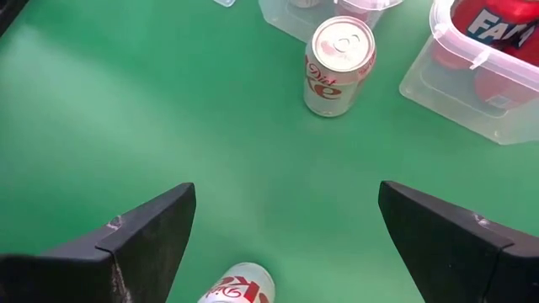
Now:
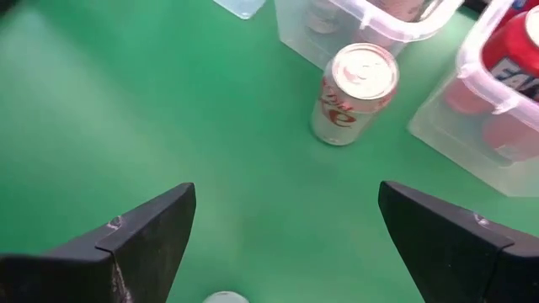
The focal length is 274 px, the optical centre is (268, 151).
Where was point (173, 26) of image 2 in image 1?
[161, 22]
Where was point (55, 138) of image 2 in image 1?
[72, 144]
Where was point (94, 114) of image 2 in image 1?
[103, 118]
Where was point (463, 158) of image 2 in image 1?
[457, 113]
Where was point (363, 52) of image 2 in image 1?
[340, 25]
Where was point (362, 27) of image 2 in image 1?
[335, 1]
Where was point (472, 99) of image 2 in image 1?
[455, 56]
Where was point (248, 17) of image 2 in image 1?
[230, 4]
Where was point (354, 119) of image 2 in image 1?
[340, 91]
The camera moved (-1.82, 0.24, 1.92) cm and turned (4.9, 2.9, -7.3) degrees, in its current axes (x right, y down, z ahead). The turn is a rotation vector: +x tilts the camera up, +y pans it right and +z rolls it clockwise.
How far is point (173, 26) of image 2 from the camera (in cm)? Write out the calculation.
Match in image 1: (161, 22)
Lens distortion: small
With the camera's turn undone = (161, 22) rotated by (-4.9, -2.9, 7.3) degrees = (165, 34)
Disparity in x = 165 - 173 = -8 px, too small to triangulate
Estimated depth ≈ 39.3 cm
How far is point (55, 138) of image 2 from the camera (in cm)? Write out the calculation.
Match in image 1: (72, 144)
Lens distortion: small
With the camera's turn undone = (72, 144) rotated by (-4.9, -2.9, 7.3) degrees = (52, 141)
Disparity in x = 52 - 55 = -3 px, too small to triangulate
Estimated depth ≈ 34.9 cm
